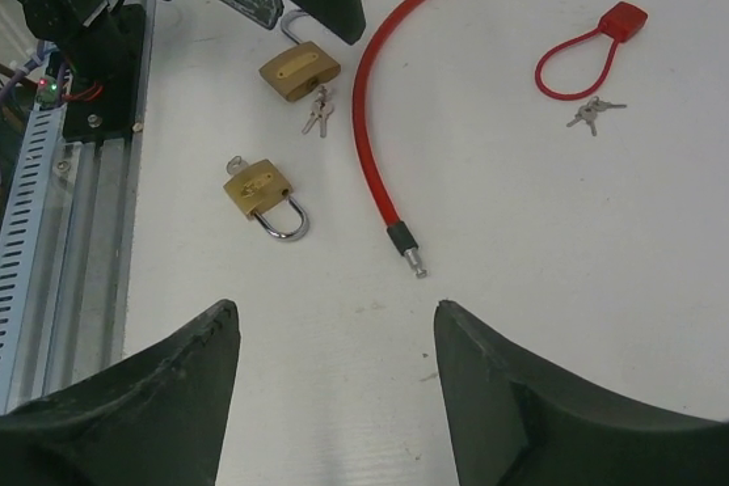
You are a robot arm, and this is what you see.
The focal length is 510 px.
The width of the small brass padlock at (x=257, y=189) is 2 inches.
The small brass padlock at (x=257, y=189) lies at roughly 17 inches from the camera.
